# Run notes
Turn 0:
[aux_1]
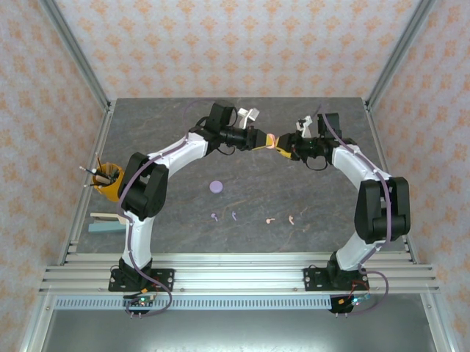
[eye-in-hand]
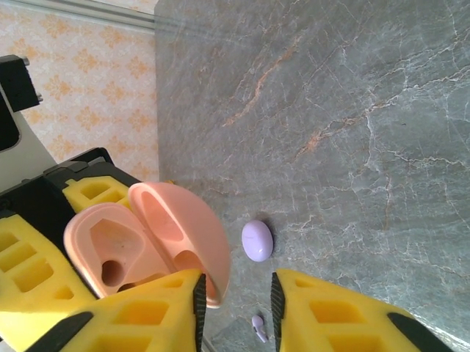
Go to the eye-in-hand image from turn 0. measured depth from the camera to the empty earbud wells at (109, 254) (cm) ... 8.9
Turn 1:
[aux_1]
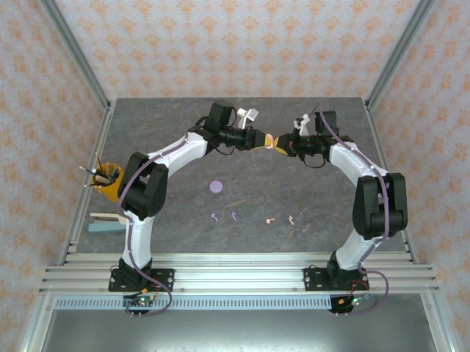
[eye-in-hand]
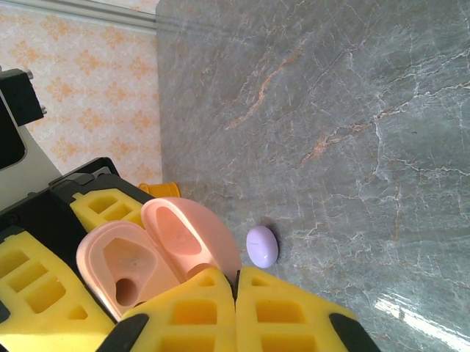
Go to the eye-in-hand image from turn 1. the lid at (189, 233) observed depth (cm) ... 9.3
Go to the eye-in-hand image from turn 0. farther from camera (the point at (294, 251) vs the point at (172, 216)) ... point at (294, 251)
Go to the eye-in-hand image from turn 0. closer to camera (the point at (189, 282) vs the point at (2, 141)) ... point at (189, 282)
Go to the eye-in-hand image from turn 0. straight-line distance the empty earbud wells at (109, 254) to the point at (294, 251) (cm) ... 24.7
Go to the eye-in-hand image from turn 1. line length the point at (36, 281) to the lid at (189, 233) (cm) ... 5.6
